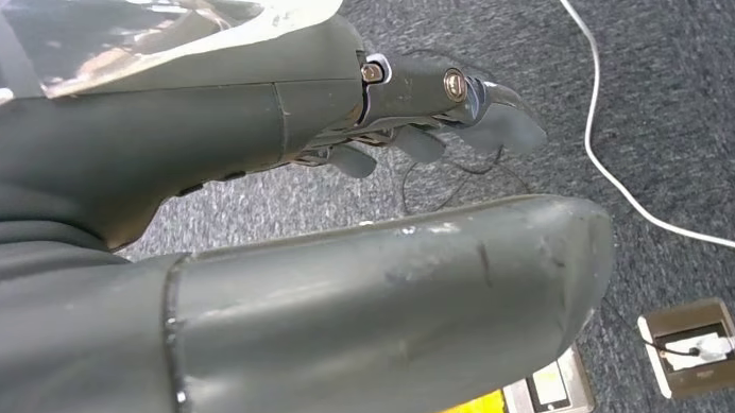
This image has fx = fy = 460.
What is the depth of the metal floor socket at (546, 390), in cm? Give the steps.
Physical size ≈ 12.0 cm
Edges: (506, 404), (586, 378)
Size in the image = √((586 − 506)² + (404 − 378)²) = 84 px
Distance from the camera = focal length × physical size ÷ size in the image = 460 × 12.0 ÷ 84 = 65.7 cm
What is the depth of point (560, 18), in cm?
81.9
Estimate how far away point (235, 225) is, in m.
0.84
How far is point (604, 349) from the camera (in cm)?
65.7
